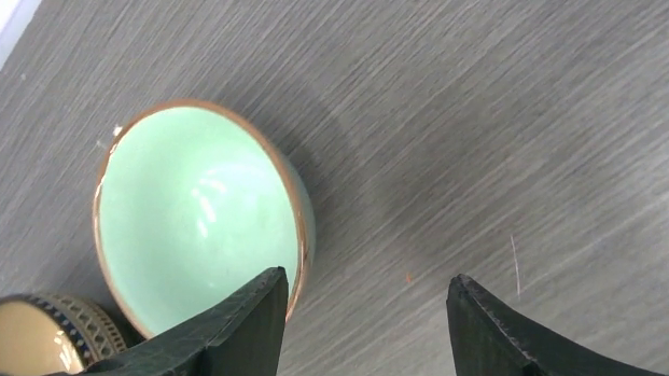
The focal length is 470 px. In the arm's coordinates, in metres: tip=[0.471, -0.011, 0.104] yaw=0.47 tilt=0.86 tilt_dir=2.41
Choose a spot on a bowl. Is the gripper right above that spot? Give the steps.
Bowl: pixel (42, 334)
Spot straight below the gripper: (437, 249)
Offset right in the image ~ -0.211 m
Offset up in the image ~ -0.051 m
Image right, in the arm's axes = (cos(yaw), sin(yaw)) = (cos(0.47), sin(0.47)) = (0.892, 0.453)
Image up, in the arm's axes = (-sin(yaw), cos(yaw)) = (-0.453, 0.892)
Move = offset right * image right + offset up * image up = -0.211 * (0.892, 0.453) + (-0.051) * (-0.453, 0.892) = (-0.165, -0.141) m
Goal = tip + move = (0.471, -0.011) + (-0.165, -0.141) = (0.306, -0.152) m
Length of the move = sqrt((-0.165)**2 + (-0.141)**2) = 0.217 m
Lined up (within 0.02 m)? 0.217 >= 0.02, so no
